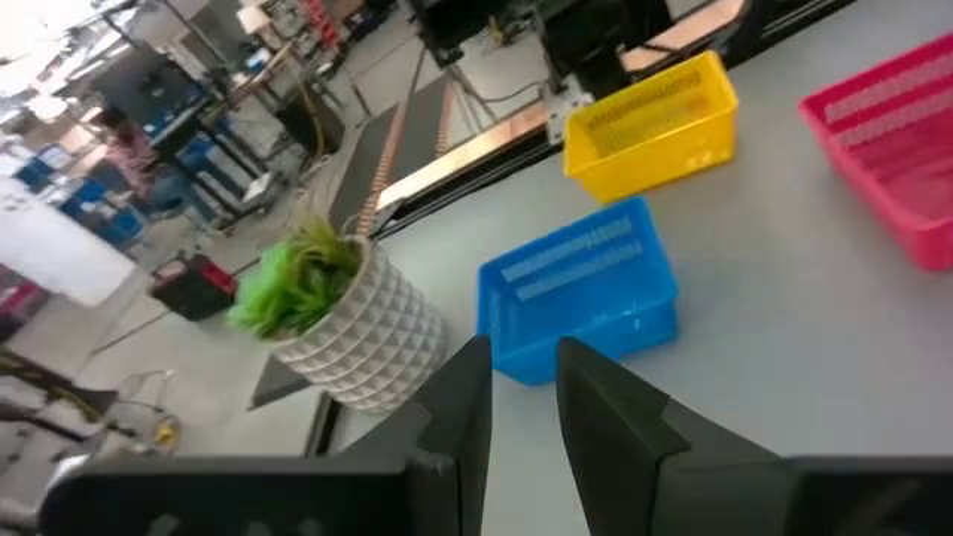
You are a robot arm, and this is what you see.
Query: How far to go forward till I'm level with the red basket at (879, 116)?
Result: ~27 centimeters.
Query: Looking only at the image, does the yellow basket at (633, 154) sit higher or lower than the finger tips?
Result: The yellow basket at (633, 154) is higher in the image.
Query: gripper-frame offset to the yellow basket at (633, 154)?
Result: Right 13 centimeters, up 1 centimeter, forward 35 centimeters.
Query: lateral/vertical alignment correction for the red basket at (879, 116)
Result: Right 28 centimeters, up 4 centimeters.
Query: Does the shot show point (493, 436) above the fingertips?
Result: No.
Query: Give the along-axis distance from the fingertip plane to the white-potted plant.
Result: ~26 centimeters.
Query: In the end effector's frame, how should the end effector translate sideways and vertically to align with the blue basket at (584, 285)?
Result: You'd move 8 centimeters right and 10 centimeters down.
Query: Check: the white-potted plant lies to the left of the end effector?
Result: Yes.
